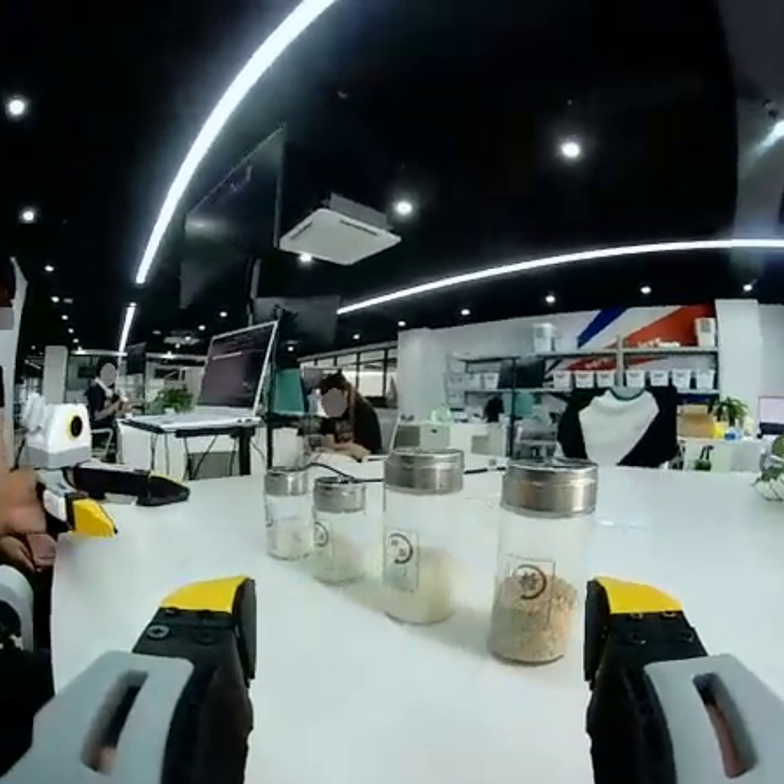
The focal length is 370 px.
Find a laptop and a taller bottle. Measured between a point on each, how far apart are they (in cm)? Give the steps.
Laptop: pixel (241, 367), depth ≈ 85.4 cm
Taller bottle: pixel (423, 533), depth ≈ 22.2 cm
Offset across the image ≈ 49.9 cm
Depth offset = 85.4 - 22.2 = 63.2 cm
Straight-line distance = sqrt(offset across the image^2 + depth offset^2) = sqrt(49.9^2 + 63.2^2) = 80.5 cm
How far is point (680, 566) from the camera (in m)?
0.277
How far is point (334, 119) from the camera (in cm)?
197.3
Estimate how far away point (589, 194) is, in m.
2.698
